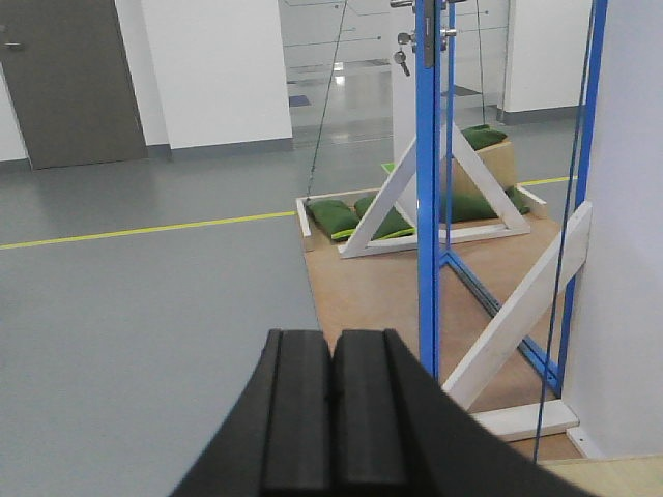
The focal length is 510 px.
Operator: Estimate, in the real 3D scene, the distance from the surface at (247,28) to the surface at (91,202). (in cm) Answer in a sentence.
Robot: A string stretched from the surface at (247,28) to the surface at (91,202) would measure 172.6 centimetres.
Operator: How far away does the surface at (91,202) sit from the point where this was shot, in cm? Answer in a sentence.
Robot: The range from the camera to the surface at (91,202) is 339.1 centimetres.
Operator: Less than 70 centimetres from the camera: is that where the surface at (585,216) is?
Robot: No.
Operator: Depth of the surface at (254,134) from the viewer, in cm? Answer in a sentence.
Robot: The distance between the lens and the surface at (254,134) is 419.2 centimetres.
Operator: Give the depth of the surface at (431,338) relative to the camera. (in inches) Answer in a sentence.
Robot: In this image, the depth of the surface at (431,338) is roughly 52.6 inches.
